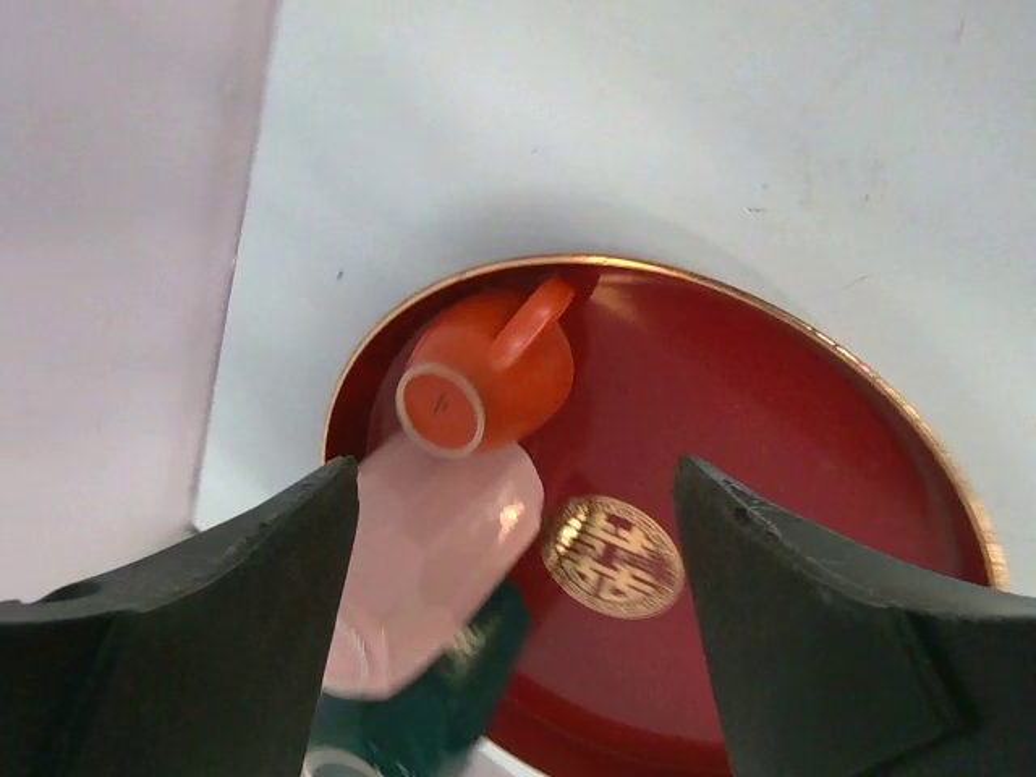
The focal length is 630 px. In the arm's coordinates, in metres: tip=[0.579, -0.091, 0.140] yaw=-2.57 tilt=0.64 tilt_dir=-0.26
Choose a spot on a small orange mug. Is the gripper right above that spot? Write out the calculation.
Small orange mug: pixel (488, 381)
Where the gripper would land: (652, 327)
Offset right in the image ≈ -0.046 m
Offset up in the image ≈ -0.012 m
Image right, in the arm's axes = (cos(yaw), sin(yaw)) = (cos(-2.57), sin(-2.57)) = (-0.841, -0.541)
Image up, in the arm's axes = (-sin(yaw), cos(yaw)) = (0.541, -0.841)
Move = offset right × image right + offset up × image up = -0.046 × (-0.841, -0.541) + (-0.012) × (0.541, -0.841) = (0.032, 0.035) m
New position = tip + move = (0.579, -0.091) + (0.032, 0.035) = (0.611, -0.056) m
Distance to move = √(0.032² + 0.035²) = 0.047 m
Lined up (within 0.02 m)? 0.047 ≥ 0.02, so no
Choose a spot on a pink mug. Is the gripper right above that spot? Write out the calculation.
Pink mug: pixel (439, 552)
Where the gripper would land: (652, 327)
Offset right in the image ≈ -0.056 m
Offset up in the image ≈ -0.077 m
Image right, in the arm's axes = (cos(yaw), sin(yaw)) = (cos(-2.57), sin(-2.57)) = (-0.841, -0.541)
Image up, in the arm's axes = (-sin(yaw), cos(yaw)) = (0.541, -0.841)
Move = offset right × image right + offset up × image up = -0.056 × (-0.841, -0.541) + (-0.077) × (0.541, -0.841) = (0.005, 0.095) m
New position = tip + move = (0.579, -0.091) + (0.005, 0.095) = (0.584, 0.004) m
Distance to move = √(0.005² + 0.095²) = 0.095 m
Lined up (within 0.02 m)? 0.095 ≥ 0.02, so no
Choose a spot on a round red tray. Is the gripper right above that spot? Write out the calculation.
Round red tray: pixel (777, 470)
Where the gripper would land: (652, 327)
Offset right in the image ≈ 0.052 m
Offset up in the image ≈ -0.052 m
Image right, in the arm's axes = (cos(yaw), sin(yaw)) = (cos(-2.57), sin(-2.57)) = (-0.841, -0.541)
Image up, in the arm's axes = (-sin(yaw), cos(yaw)) = (0.541, -0.841)
Move = offset right × image right + offset up × image up = 0.052 × (-0.841, -0.541) + (-0.052) × (0.541, -0.841) = (-0.072, 0.016) m
New position = tip + move = (0.579, -0.091) + (-0.072, 0.016) = (0.507, -0.075) m
Distance to move = √((-0.072)² + 0.016²) = 0.074 m
Lined up (within 0.02 m)? 0.074 ≥ 0.02, so no
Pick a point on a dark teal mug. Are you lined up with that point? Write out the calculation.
Dark teal mug: pixel (429, 713)
Where the gripper would land: (652, 327)
Offset right in the image ≈ -0.060 m
Offset up in the image ≈ -0.152 m
Image right, in the arm's axes = (cos(yaw), sin(yaw)) = (cos(-2.57), sin(-2.57)) = (-0.841, -0.541)
Image up, in the arm's axes = (-sin(yaw), cos(yaw)) = (0.541, -0.841)
Move = offset right × image right + offset up × image up = -0.060 × (-0.841, -0.541) + (-0.152) × (0.541, -0.841) = (-0.032, 0.160) m
New position = tip + move = (0.579, -0.091) + (-0.032, 0.160) = (0.547, 0.069) m
Distance to move = √((-0.032)² + 0.160²) = 0.163 m
Lined up (within 0.02 m)? 0.163 ≥ 0.02, so no
